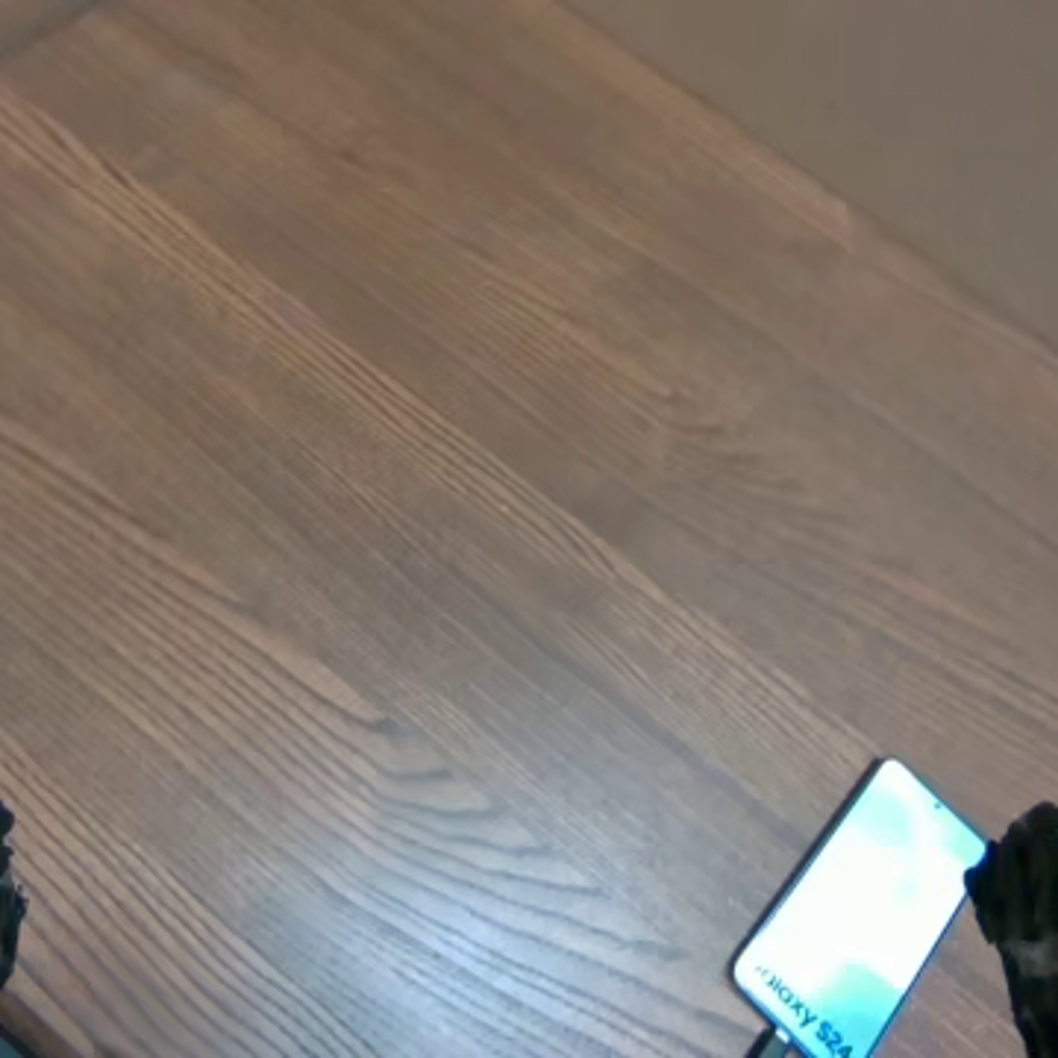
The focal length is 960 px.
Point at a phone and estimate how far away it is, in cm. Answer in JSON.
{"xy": [844, 938], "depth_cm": 48.4}
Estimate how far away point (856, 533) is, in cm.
59.5
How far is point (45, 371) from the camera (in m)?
0.523
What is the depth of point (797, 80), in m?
0.691
